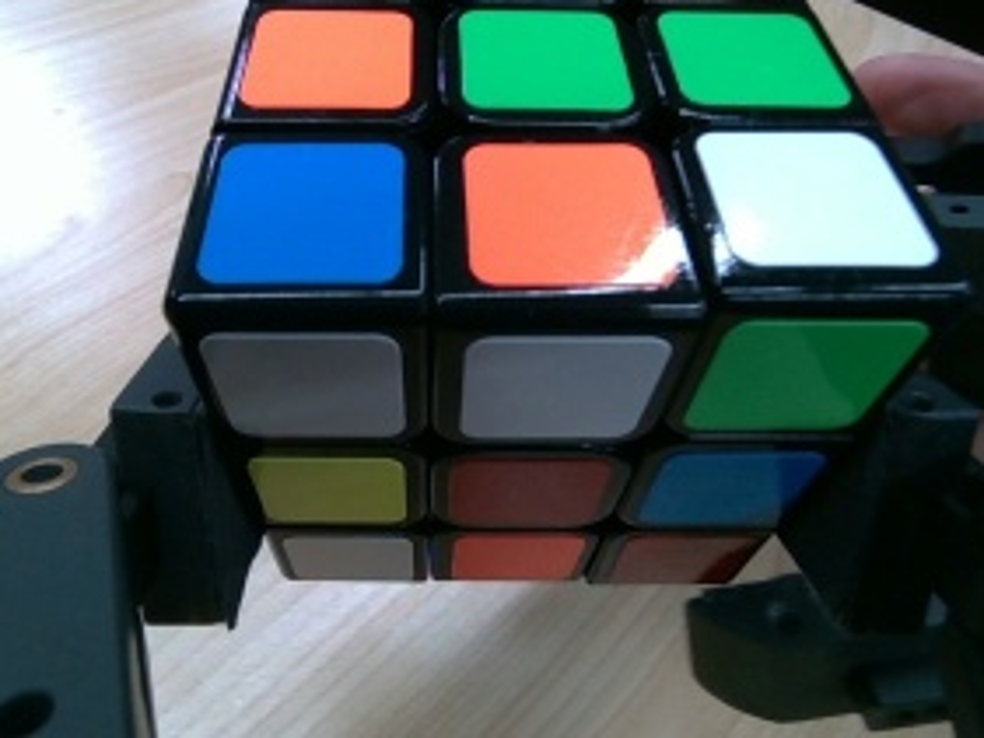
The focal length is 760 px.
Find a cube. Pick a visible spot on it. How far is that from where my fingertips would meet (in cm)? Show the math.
Where the fingertips would meet: pixel (490, 331), depth ≈ 11.2 cm
Cube: pixel (541, 232), depth ≈ 6.4 cm
Forward = object depth − fingertip depth = 6.4 − 11.2 = -4.8 cm
Right of the fingertips ≈ 0.0 cm
Down from the fingertips ≈ -0.9 cm
Distance = √(forward² + right² + down²) = √((-4.8)² + 0.0² + (-0.9)²) = 4.9 cm
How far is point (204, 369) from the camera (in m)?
0.066
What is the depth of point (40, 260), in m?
0.237
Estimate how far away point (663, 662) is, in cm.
17.4
